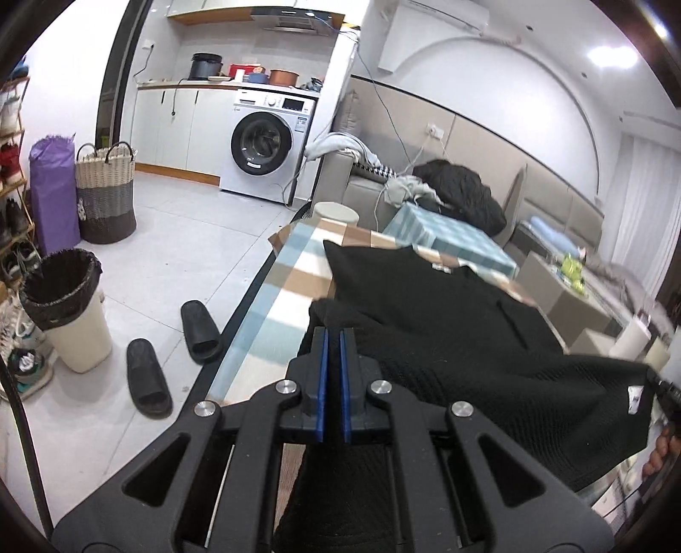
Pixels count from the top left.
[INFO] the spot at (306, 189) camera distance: 224 centimeters.
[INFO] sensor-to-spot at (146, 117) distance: 196 centimeters.
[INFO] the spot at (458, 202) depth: 190 centimeters.
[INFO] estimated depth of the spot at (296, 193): 230 centimeters.
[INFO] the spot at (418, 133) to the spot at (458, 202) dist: 110 centimeters.
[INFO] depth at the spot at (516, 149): 239 centimeters.
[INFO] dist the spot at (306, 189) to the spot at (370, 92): 131 centimeters.
